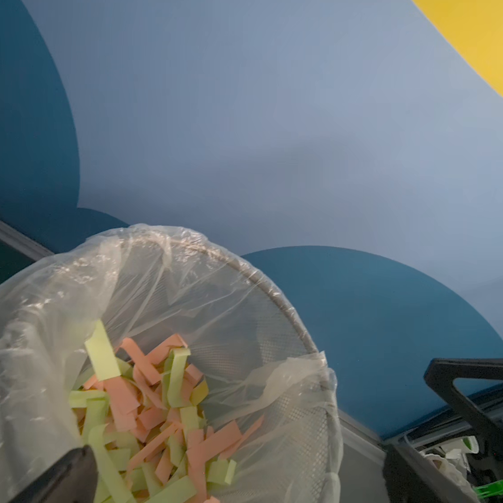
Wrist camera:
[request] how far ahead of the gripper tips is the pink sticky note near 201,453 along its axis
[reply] Roughly 15.0 centimetres ahead of the tips.
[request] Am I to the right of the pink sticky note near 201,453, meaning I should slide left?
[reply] yep
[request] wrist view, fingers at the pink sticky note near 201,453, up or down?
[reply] Down, in the camera frame.
